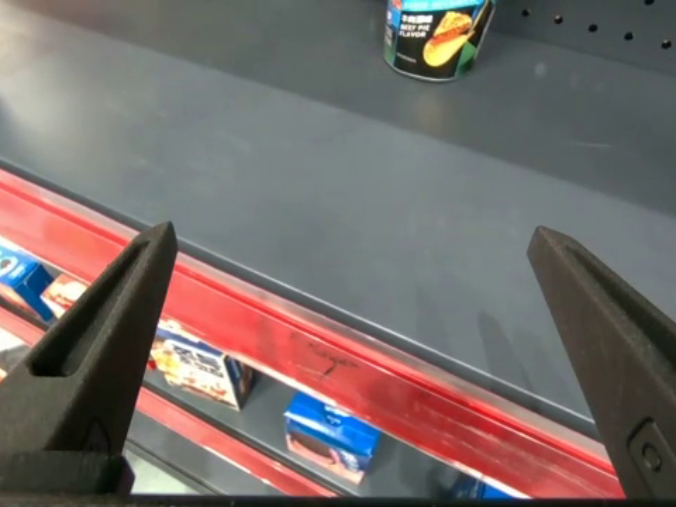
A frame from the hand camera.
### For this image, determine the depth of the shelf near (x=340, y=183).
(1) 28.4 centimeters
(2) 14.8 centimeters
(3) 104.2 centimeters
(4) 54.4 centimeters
1

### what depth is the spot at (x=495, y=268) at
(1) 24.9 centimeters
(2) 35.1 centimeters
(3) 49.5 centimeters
1

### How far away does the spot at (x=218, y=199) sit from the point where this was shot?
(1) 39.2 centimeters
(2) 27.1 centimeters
2

